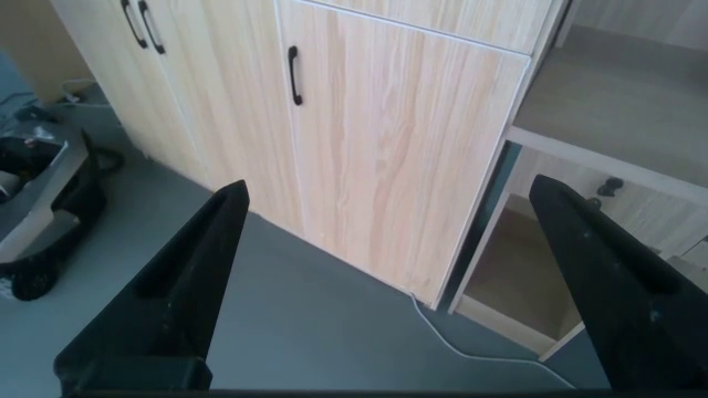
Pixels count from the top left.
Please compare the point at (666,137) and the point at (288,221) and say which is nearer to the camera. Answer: The point at (666,137) is the nearer one.
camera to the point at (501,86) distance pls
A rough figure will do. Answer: It's 53 cm away.
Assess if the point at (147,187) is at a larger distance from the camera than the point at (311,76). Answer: yes
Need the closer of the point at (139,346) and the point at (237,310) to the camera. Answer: The point at (139,346).
